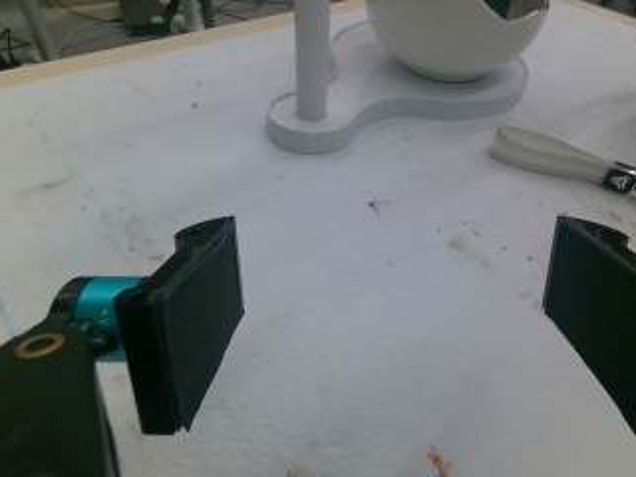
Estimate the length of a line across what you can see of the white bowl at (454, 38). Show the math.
Actual size ≈ 10.7 cm
Opposite edges: (380, 40), (531, 40)
Size in pixels = 531 - 380 = 151 px
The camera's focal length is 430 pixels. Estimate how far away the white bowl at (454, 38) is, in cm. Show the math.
Depth = focal length * actual size / size in pixels = 430 * 10.7 / 151 = 30.5 cm
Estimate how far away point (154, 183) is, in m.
0.243
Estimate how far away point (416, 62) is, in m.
0.317
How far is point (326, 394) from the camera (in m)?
0.166
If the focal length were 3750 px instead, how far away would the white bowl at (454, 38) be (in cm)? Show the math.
Depth = focal length * actual size / size in pixels = 3750 * 10.7 / 151 = 265.7 cm
